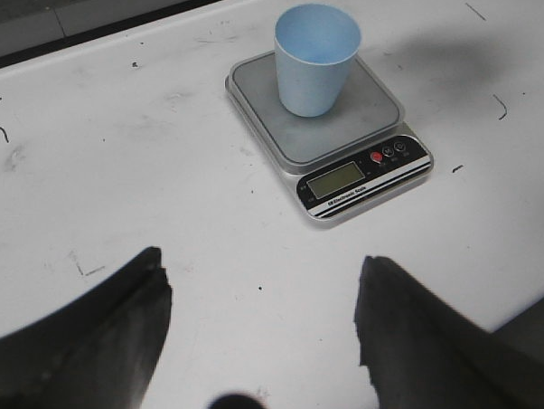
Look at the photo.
Is the spot at (428, 338) farther from the camera than the spot at (331, 272), or is it the other way around? The spot at (331, 272)
Is the spot at (208, 158) farther from the camera than the spot at (6, 356), or is it the other way around? The spot at (208, 158)
Is the spot at (298, 266) farther from the camera than the spot at (192, 61), or is it the other way around? The spot at (192, 61)
how far apart the spot at (298, 266) and the spot at (192, 61) 0.277 metres
what depth is the spot at (257, 238) at 0.411 metres
Work out how far the spot at (428, 338) is from the spot at (331, 272). 0.316 metres
From the spot at (208, 158), how far is the spot at (257, 238)? 0.102 metres
